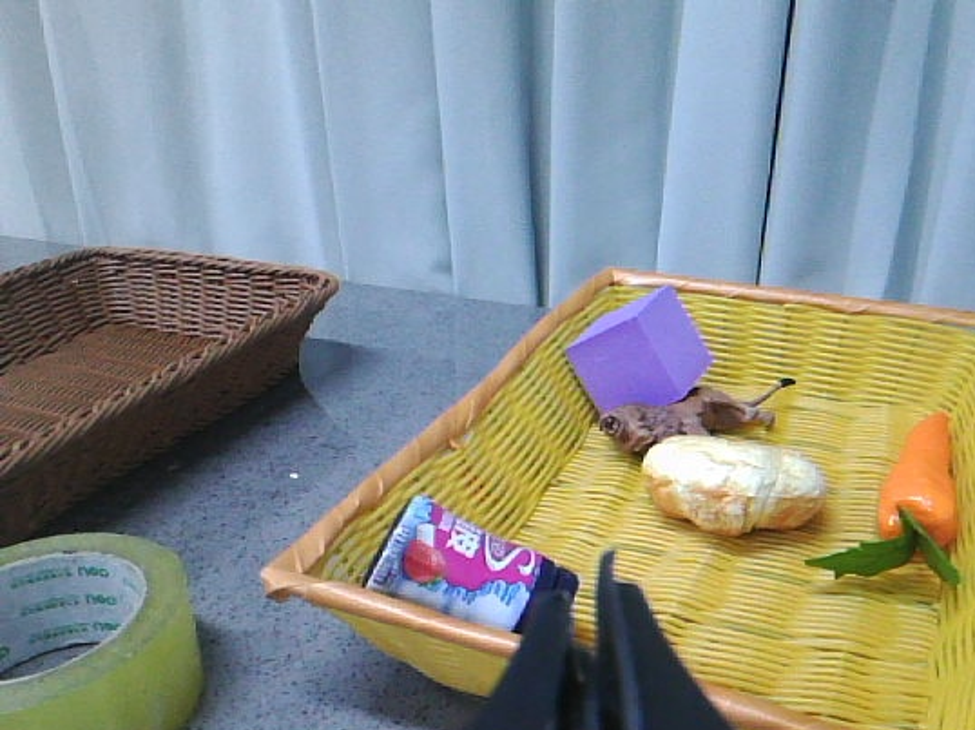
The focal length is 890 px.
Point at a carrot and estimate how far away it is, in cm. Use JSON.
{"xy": [919, 477], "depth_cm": 46.4}
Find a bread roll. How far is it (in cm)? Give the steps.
Location: (733, 484)
Endpoints: (646, 477), (825, 499)
Span in pixels = √((825 - 646)² + (499 - 477)²) = 180 px
Real span ≈ 9.4 cm
Distance from the camera = focal length · real span / span in pixels = 890 · 9.4 / 180 = 46.5 cm
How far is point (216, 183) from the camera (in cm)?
88.4
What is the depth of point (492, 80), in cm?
73.8
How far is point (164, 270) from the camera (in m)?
0.703
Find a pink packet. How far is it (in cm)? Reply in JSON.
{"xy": [468, 564], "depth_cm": 35.7}
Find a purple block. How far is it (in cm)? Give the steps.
Location: (635, 350)
Endpoints: (586, 387), (697, 328)
Span in pixels = √((697 - 586)² + (387 - 328)²) = 126 px
Real span ≈ 8.1 cm
Distance from the camera = focal length · real span / span in pixels = 890 · 8.1 / 126 = 57.2 cm
